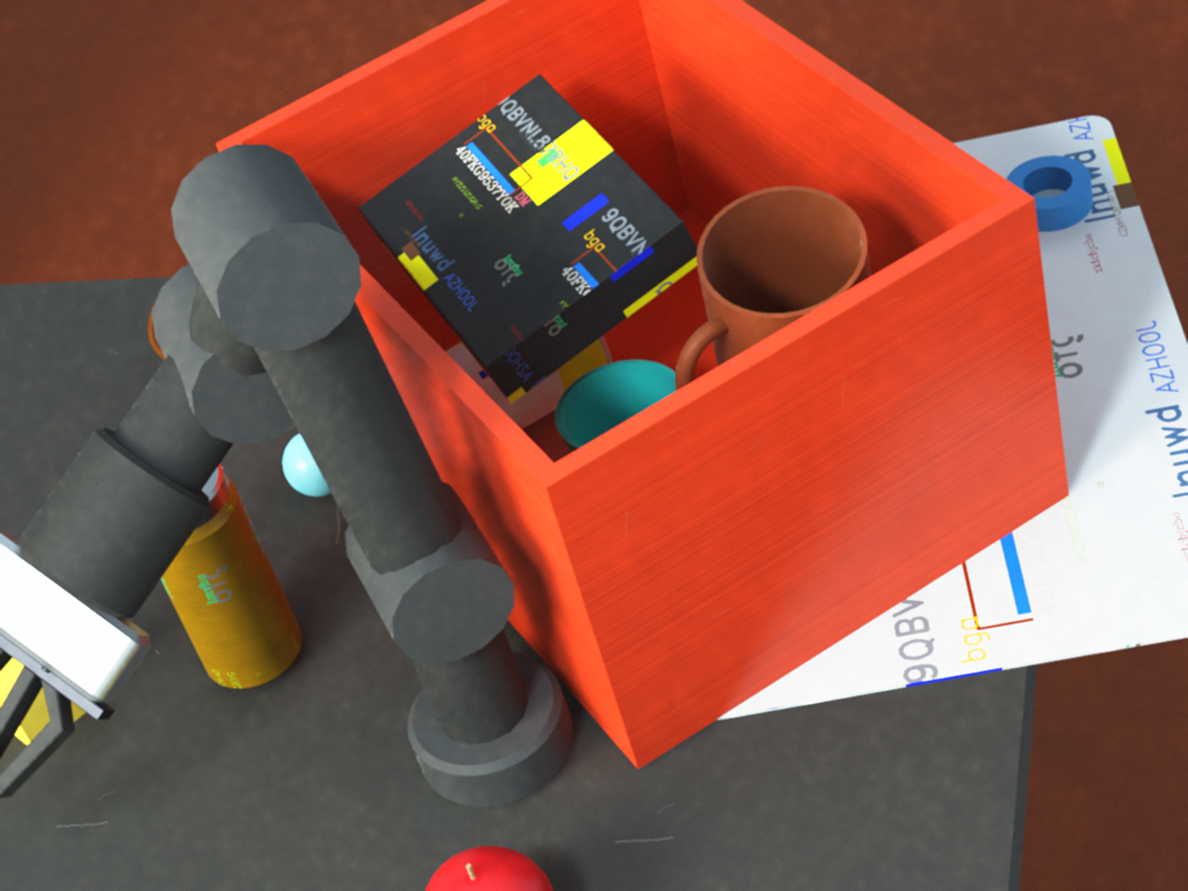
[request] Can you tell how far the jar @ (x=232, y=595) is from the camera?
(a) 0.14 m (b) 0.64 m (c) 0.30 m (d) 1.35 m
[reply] (d)
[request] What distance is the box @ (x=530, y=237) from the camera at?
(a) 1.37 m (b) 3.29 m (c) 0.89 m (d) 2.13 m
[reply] (a)
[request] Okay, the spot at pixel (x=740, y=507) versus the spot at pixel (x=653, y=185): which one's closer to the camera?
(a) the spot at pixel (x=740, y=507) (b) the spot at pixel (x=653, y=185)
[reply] (a)
